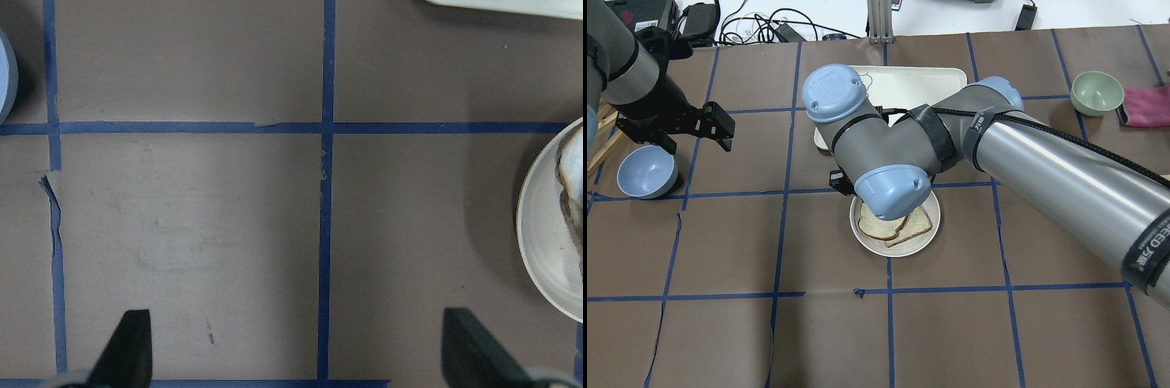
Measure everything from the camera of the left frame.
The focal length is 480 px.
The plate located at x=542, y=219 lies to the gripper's right.
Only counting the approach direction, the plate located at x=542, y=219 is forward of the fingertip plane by 10.3 inches.
